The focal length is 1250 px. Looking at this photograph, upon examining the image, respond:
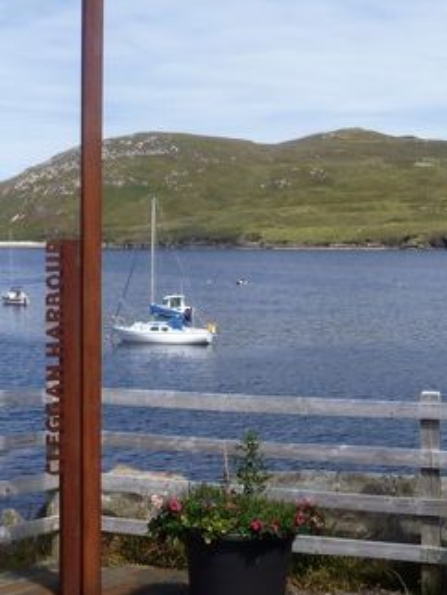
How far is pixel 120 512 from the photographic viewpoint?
10.7m

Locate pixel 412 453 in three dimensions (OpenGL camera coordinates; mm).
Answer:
(1265, -1043, -8503)

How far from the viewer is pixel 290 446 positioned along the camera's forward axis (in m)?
9.02

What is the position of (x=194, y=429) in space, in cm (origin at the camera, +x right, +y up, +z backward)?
(-82, -375, -3568)

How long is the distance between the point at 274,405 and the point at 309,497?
68 cm

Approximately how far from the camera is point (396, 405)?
28.7 ft

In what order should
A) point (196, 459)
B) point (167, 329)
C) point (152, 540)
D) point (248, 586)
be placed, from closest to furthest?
1. point (248, 586)
2. point (152, 540)
3. point (196, 459)
4. point (167, 329)

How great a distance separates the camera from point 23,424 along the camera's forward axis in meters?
36.5

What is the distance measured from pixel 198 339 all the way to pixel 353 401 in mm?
60079

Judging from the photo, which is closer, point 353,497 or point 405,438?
point 353,497

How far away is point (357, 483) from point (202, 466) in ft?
47.4

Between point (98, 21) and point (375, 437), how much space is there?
2682cm

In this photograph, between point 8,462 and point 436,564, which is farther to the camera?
point 8,462

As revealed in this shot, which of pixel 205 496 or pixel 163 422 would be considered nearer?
pixel 205 496

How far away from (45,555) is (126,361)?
5398cm

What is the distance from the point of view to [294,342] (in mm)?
69371

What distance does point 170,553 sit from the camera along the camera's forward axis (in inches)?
383

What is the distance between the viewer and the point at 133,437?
375 inches

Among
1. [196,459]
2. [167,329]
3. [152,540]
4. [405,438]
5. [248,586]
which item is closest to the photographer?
[248,586]

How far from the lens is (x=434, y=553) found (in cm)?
850

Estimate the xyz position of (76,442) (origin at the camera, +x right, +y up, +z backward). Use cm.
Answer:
(-100, -99, -848)

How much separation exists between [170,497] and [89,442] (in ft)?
2.23

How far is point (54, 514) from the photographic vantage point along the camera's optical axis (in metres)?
9.81
